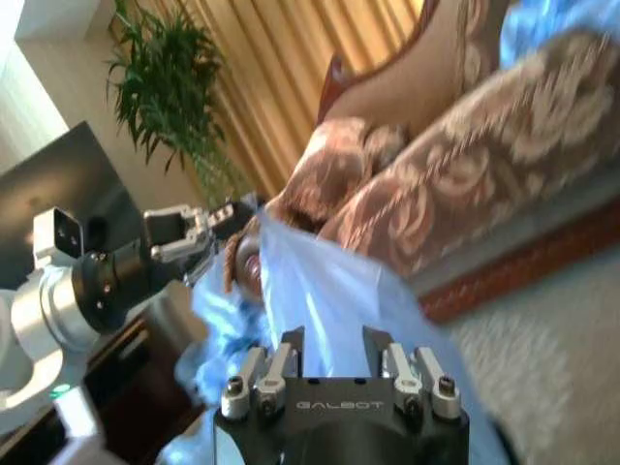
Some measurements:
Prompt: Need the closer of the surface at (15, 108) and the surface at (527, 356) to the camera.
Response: the surface at (527, 356)

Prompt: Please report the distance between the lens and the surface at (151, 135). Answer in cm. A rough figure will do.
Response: 207 cm

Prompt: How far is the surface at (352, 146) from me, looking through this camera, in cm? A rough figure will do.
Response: 126 cm

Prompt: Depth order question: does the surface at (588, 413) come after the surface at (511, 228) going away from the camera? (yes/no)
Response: no

